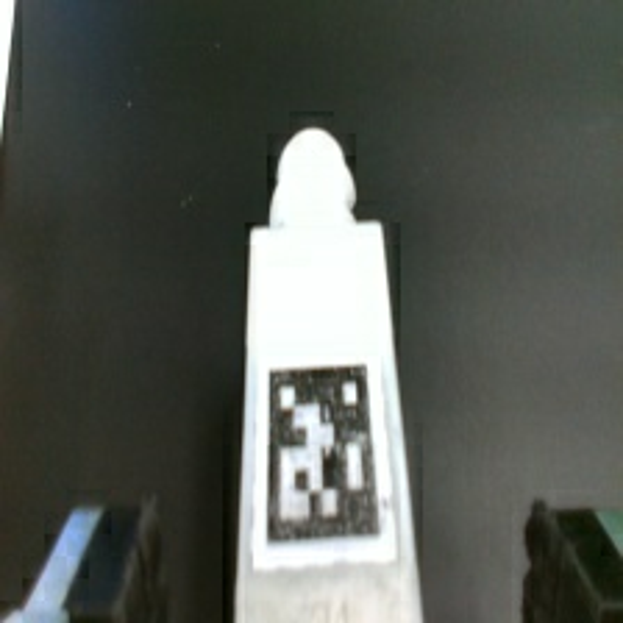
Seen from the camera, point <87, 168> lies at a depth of 6.0 in.
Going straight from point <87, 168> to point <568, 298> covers 6.3 in.
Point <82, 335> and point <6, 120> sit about 2.8 in from each other.
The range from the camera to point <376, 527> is 3.0 in.
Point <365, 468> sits 3.2 in from the camera.
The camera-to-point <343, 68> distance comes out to 6.8 in.
